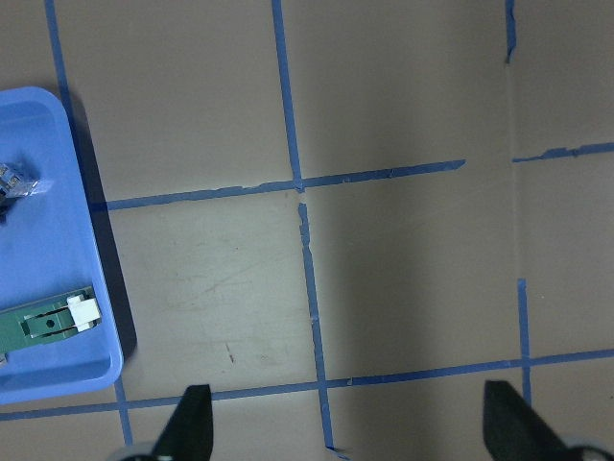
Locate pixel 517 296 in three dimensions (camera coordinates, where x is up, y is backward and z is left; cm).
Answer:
(-7.4, -51.2, -23.9)

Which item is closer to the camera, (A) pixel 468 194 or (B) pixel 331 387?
(A) pixel 468 194

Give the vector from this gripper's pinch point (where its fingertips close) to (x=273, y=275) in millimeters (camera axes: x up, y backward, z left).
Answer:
(8, -349, 53)

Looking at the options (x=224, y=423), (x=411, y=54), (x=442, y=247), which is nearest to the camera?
(x=411, y=54)

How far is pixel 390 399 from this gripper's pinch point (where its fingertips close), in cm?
40.5

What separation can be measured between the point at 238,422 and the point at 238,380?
0.174 ft

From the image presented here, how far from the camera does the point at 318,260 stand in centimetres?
50.7

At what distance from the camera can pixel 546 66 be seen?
18.71 inches

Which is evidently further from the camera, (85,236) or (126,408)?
(126,408)

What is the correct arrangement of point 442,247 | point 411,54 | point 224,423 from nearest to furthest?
point 411,54
point 442,247
point 224,423

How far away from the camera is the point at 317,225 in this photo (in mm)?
501

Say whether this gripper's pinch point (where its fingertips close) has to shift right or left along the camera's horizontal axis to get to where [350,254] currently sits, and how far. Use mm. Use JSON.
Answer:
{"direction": "right", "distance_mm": 34}

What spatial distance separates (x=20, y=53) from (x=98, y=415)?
16.57 inches

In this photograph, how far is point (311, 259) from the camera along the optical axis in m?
0.51

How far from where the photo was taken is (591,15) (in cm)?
46.7

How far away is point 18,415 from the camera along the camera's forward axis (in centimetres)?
53.7

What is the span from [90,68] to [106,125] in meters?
0.06

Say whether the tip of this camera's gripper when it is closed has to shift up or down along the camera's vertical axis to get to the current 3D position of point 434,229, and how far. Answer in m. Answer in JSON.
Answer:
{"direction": "up", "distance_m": 0.061}

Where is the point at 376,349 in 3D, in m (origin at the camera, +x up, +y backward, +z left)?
(-0.137, -0.522, -0.078)

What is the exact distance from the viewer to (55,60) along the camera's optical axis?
0.47 m

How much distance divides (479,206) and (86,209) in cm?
42.7

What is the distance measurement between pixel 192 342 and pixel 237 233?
0.14 metres

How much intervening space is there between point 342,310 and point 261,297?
9.6 centimetres

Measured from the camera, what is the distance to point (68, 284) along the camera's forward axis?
510 mm

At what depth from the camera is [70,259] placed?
0.51m

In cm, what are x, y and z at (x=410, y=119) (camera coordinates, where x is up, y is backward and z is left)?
(12.2, -48.3, -10.9)

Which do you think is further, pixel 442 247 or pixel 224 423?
pixel 224 423
